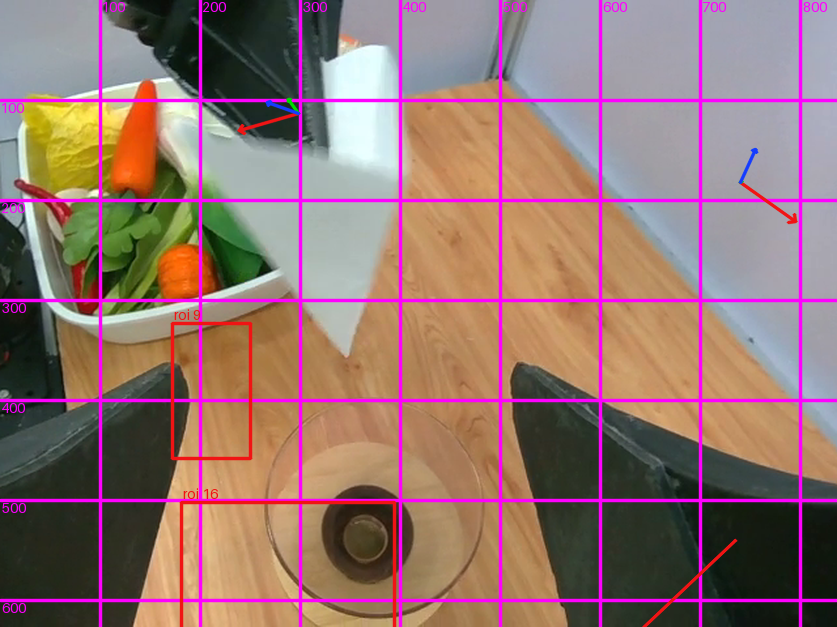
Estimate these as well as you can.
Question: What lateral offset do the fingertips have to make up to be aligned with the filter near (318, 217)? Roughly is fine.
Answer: Left 4 mm.

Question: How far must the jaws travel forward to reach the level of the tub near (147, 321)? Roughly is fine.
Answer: Approximately 239 mm.

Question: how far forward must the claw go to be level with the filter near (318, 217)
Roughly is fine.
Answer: Approximately 39 mm.

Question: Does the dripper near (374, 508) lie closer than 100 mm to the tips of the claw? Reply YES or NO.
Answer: NO.

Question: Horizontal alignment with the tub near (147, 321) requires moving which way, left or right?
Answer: Left.

